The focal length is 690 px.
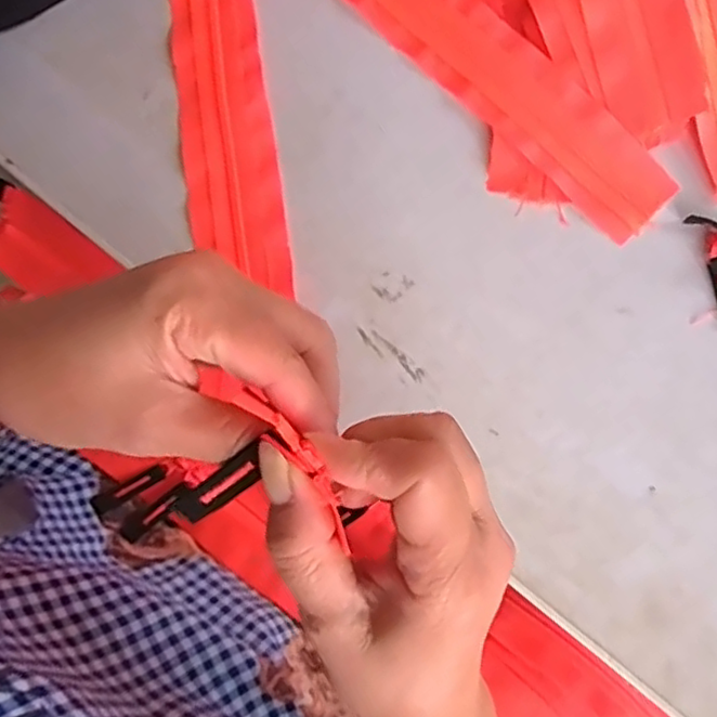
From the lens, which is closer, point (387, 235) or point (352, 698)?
point (352, 698)

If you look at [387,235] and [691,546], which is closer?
[691,546]

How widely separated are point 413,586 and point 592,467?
0.241 metres

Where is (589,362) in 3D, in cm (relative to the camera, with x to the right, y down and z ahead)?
(14.7, 0.2, 42.5)

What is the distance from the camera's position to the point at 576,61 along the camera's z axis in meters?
0.452

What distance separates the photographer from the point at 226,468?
0.763 ft

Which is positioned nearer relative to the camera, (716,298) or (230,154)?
(716,298)

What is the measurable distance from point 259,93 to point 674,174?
0.288 m

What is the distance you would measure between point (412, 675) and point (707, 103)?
15.80 inches

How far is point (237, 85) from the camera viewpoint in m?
0.483

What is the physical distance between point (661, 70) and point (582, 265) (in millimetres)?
137

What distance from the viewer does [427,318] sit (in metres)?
0.442

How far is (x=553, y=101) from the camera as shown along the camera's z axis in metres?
0.457

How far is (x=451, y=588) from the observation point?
204 mm

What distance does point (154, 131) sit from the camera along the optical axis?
0.485 m

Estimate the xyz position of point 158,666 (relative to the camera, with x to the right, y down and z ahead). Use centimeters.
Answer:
(-9.1, 14.2, 32.5)

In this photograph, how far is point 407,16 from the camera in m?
0.490

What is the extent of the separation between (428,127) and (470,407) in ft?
0.642

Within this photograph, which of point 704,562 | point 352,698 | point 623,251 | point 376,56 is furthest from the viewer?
point 376,56

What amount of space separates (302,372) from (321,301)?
22.4 centimetres

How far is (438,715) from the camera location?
0.781ft

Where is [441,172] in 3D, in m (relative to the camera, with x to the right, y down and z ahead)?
(0.057, -0.126, 0.462)

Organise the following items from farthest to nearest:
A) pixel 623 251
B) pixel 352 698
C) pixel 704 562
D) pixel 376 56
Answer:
pixel 376 56
pixel 623 251
pixel 704 562
pixel 352 698
